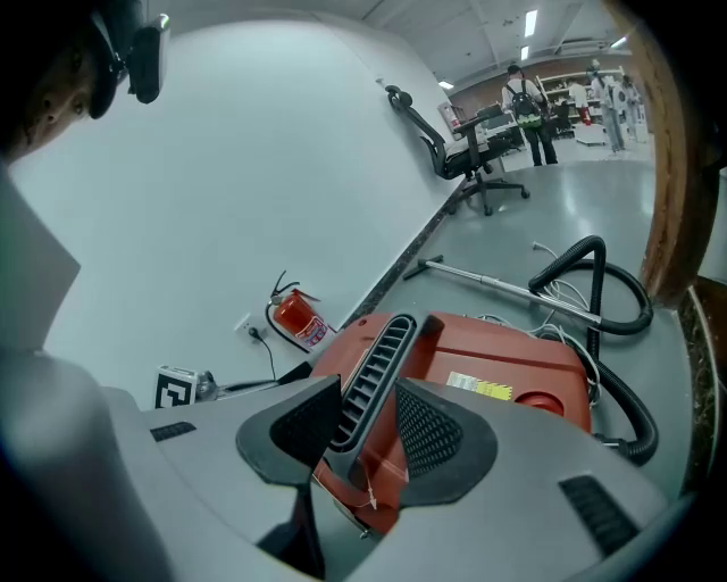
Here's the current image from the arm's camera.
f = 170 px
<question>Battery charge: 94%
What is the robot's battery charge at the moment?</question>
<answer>The battery charge is 94%.</answer>
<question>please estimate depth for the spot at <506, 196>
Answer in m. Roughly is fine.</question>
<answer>1.03 m from the camera.</answer>
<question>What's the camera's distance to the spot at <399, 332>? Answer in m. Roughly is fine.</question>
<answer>0.12 m, roughly.</answer>
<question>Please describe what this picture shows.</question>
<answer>A gripper's jaws are positioned around the dark handle of a red vacuum cleaner on a grey floor, with a fire extinguisher by the white wall, an office chair, and people in the background.</answer>
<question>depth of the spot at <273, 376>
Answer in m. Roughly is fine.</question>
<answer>Approximately 0.62 m.</answer>
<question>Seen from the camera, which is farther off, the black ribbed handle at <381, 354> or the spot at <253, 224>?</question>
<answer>It would be the spot at <253, 224>.</answer>
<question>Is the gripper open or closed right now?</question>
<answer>Open, at least partly.</answer>
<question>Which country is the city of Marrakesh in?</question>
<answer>Morocco</answer>
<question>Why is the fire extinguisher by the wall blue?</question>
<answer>It isn't blue; it's red.</answer>
